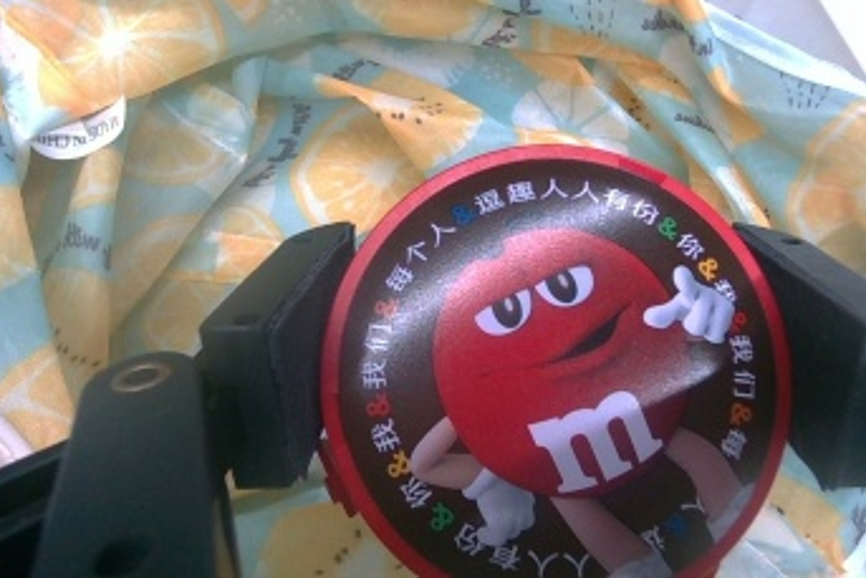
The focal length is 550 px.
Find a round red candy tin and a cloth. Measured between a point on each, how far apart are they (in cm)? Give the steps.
Round red candy tin: at (556, 364), depth ~ 8.2 cm
Cloth: at (281, 92), depth ~ 16.4 cm
Difference across the image ~ 10.1 cm
Depth difference = 16.4 - 8.2 = 8.2 cm
Straight-line distance = sqrt(difference across the image**2 + depth difference**2) = sqrt(10.1**2 + 8.2**2) = 13.0 cm
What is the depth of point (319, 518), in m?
0.122
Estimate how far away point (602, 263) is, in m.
0.084
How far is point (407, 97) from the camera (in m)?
0.165
